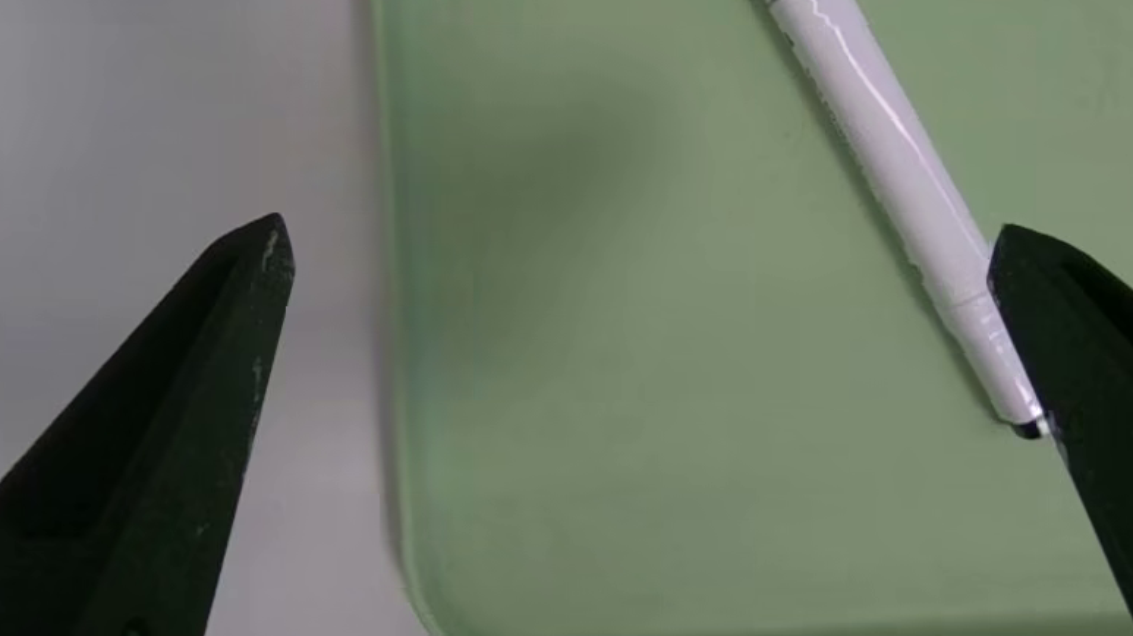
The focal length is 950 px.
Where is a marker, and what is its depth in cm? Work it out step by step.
Position in the image: (861, 109)
Edge pixels: (851, 154), (918, 117)
Size in pixels = √((918 - 851)² + (154 - 117)²) = 77 px
Actual size ≈ 1.7 cm
Depth = focal length · actual size / size in pixels = 950 · 1.7 / 77 = 21.0 cm
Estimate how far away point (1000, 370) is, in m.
0.215
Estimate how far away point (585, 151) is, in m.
0.224
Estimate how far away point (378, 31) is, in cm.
22.2
